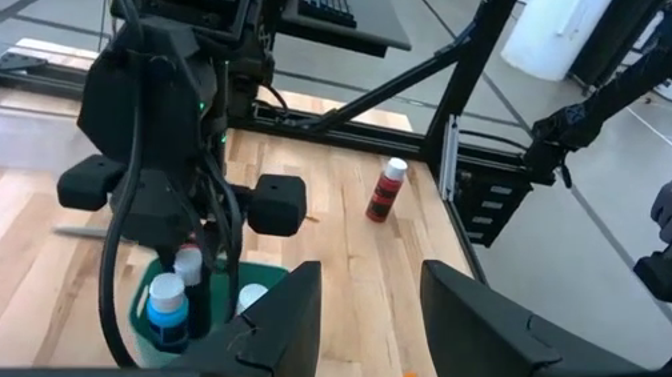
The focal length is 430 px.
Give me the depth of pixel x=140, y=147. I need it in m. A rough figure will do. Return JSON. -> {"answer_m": 0.23}
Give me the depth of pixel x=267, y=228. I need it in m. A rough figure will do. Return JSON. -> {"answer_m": 0.33}
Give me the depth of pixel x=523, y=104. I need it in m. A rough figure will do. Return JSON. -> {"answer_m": 3.59}
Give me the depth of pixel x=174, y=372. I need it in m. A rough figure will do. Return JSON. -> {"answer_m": 0.03}
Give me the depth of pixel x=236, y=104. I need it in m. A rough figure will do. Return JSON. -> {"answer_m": 0.73}
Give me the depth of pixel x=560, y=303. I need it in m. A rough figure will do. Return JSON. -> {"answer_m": 1.91}
